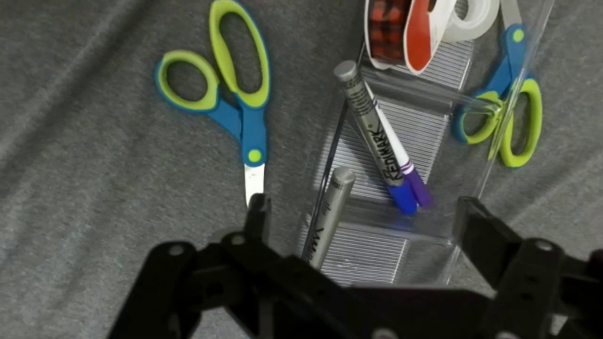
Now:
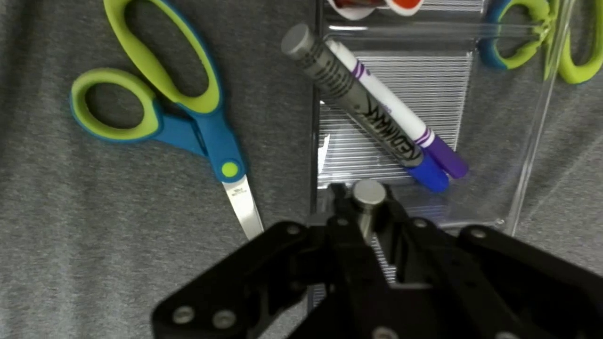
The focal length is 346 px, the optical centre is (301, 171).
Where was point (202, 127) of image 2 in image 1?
[245, 117]
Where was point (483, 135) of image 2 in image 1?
[442, 187]
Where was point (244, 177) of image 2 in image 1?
[262, 165]
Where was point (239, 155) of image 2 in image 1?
[265, 147]
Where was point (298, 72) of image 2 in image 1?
[326, 98]
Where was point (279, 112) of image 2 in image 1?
[303, 124]
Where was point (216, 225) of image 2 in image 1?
[226, 200]
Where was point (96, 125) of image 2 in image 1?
[168, 90]
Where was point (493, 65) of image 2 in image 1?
[459, 137]
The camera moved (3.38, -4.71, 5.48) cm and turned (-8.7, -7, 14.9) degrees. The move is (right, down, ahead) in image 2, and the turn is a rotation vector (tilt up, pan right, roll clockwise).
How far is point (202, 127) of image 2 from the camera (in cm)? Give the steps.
Match in image 1: (245, 117)
Lens distortion: small
Without the rotation = (245, 117) rotated by (8.7, 7, -14.9) degrees = (267, 75)
Parallax in x = 267 - 202 = 65 px
Pixels from centre = 267 - 301 = -34 px
Depth = (focal length · move right - pixels from centre · move ahead) / parallax = (346 · 3.38 - (-34) · 5.48) / 65 = (1169.48 - (-186.32)) / 65 = 1355.8 / 65 = 20.9 cm
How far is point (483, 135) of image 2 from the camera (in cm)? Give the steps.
Match in image 1: (442, 187)
Lens distortion: small
Without the rotation = (442, 187) rotated by (8.7, 7, -14.9) degrees = (488, 89)
Parallax in y = 89 - 135 = -46 px
Pixels from centre = 89 - 171 = -82 px
Depth = (focal length · move down - pixels from centre · move ahead) / parallax = (346 · (-4.71) - (-82) · 5.48) / (-46) = (-1629.66 - (-449.36)) / (-46) = -1180.3 / (-46) = 25.7 cm
